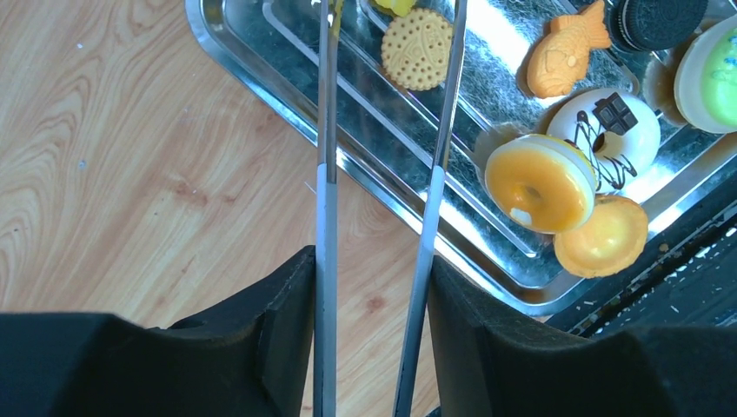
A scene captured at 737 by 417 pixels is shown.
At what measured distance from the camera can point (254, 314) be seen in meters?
0.08

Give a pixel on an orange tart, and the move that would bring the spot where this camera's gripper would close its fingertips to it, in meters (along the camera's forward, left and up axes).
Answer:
(601, 234), offset (0.105, -0.156, 0.003)

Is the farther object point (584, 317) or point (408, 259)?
point (584, 317)

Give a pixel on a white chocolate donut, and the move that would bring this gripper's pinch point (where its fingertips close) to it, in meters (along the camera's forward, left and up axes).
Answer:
[608,126], offset (0.074, -0.141, 0.070)

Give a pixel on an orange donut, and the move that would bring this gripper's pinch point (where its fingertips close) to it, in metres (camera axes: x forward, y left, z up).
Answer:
[540, 182], offset (0.072, -0.098, 0.036)

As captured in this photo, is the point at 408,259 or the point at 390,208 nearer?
the point at 390,208

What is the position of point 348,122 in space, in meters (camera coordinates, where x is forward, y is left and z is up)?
(0.261, 0.018, 0.062)

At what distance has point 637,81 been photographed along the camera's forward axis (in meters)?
0.25

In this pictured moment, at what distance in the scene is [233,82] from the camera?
25.5 centimetres

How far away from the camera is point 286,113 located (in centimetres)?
25.0

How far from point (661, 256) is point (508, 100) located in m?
0.19

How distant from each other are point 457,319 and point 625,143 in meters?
0.21

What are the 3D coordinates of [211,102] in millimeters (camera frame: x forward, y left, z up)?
(260, 114, 76)

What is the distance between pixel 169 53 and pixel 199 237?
13.4 cm

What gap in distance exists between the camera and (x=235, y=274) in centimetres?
30.4

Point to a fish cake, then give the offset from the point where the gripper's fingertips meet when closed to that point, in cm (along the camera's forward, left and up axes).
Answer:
(565, 52), offset (7.5, -11.6, 11.5)

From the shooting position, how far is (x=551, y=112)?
0.834 feet

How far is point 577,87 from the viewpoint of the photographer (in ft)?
0.81

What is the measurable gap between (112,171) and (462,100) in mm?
261

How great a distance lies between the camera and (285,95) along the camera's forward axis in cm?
25.1

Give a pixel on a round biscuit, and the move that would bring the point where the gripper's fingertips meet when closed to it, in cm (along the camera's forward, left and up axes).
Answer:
(417, 49), offset (8.4, -2.7, 12.0)
